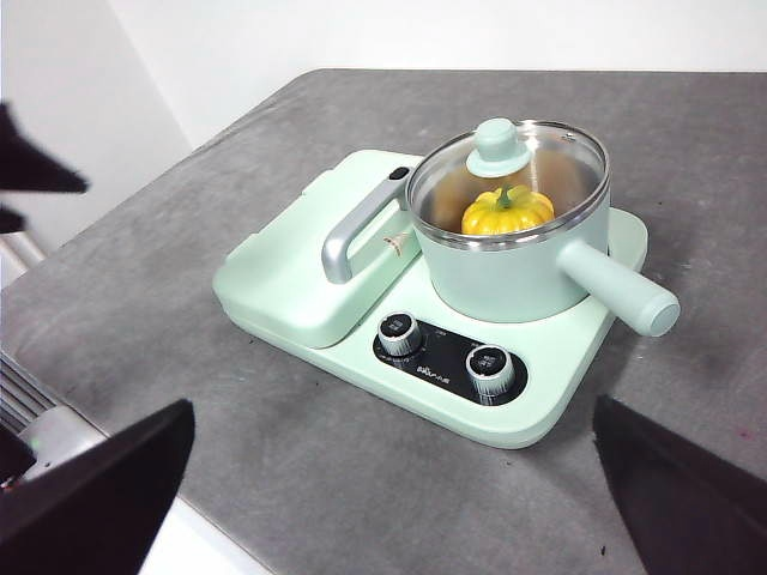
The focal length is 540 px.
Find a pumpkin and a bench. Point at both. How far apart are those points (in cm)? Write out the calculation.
Pumpkin: at (506, 212), depth ~ 45.0 cm
Bench: at (301, 480), depth ~ 44.4 cm
Offset across the image ~ 27.9 cm
Depth offset = 45.0 - 44.4 = 0.6 cm
Distance = sqrt(offset across the image**2 + depth offset**2) = sqrt(27.9**2 + 0.6**2) = 27.9 cm
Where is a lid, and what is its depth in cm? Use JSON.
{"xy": [509, 180], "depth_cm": 44.9}
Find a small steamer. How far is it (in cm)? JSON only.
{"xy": [509, 273], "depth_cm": 39.2}
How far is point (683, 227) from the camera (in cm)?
52.7
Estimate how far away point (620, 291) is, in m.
0.346
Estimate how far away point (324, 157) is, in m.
0.840
